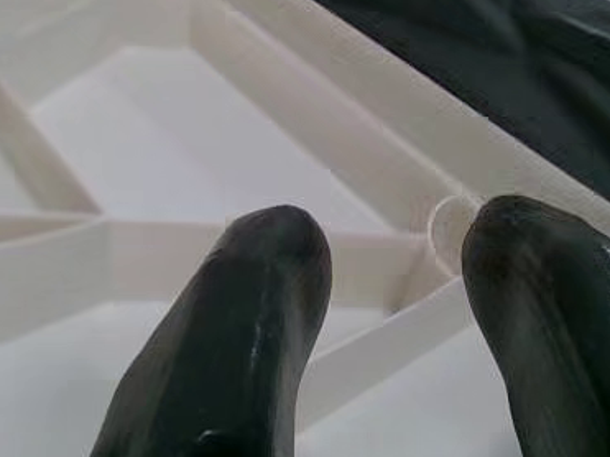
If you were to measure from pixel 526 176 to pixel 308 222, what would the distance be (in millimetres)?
153

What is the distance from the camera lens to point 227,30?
28.8cm

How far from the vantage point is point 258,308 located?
6.9 cm

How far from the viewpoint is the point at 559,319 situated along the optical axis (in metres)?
0.068

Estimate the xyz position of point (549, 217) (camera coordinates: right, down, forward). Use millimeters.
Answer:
(29, -1, 79)

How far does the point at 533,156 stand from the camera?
23.1 cm

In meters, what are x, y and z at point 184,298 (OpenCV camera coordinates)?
(-0.013, 0.007, 0.074)

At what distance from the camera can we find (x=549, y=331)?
0.230ft

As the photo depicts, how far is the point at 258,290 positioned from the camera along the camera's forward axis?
0.232 ft

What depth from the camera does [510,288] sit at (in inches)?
3.05

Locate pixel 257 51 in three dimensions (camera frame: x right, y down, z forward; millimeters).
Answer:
(-20, -73, 275)

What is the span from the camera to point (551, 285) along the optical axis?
0.227 feet

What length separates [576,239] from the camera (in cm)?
7.2
